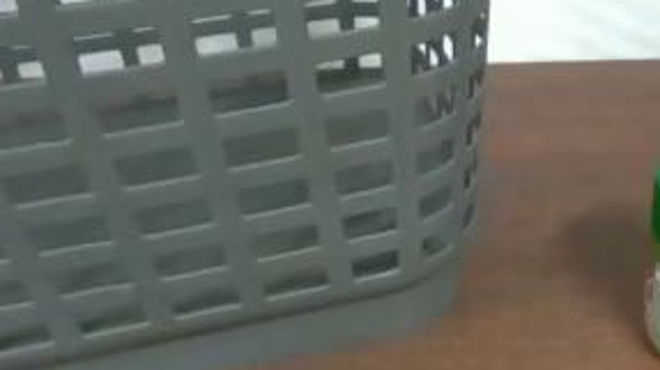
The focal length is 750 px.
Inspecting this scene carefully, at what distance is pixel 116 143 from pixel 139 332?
9.6 centimetres

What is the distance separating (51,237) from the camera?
0.291 m

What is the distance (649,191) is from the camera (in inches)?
16.51

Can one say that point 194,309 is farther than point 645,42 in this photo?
No

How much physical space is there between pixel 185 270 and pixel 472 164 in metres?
0.125

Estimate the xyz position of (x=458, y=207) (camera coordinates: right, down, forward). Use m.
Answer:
(0.057, 0.010, 0.323)

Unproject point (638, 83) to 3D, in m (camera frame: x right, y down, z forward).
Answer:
(0.237, -0.078, 0.543)

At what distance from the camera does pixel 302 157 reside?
0.281m

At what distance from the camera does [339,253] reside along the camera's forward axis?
12.29 inches

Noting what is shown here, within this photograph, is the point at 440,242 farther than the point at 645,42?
No

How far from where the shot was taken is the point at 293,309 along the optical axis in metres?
0.332

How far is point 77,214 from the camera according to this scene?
28.5cm

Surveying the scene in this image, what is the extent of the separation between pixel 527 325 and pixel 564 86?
27.1 centimetres

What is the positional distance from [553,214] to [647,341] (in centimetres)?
11.1

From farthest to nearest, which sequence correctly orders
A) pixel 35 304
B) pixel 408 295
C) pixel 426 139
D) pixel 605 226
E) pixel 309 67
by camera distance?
pixel 605 226, pixel 408 295, pixel 35 304, pixel 426 139, pixel 309 67

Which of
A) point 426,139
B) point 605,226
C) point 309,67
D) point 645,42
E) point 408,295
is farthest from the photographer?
point 645,42

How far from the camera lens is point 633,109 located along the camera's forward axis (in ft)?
1.668

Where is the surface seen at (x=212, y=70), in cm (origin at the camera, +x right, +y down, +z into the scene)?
(-3.7, -3.8, 25.4)

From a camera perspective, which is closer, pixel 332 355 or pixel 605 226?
pixel 332 355

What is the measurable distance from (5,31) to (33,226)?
3.04 inches

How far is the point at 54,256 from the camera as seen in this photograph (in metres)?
0.295

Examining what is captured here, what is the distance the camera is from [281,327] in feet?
1.118

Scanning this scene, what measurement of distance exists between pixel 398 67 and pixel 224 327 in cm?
14.2
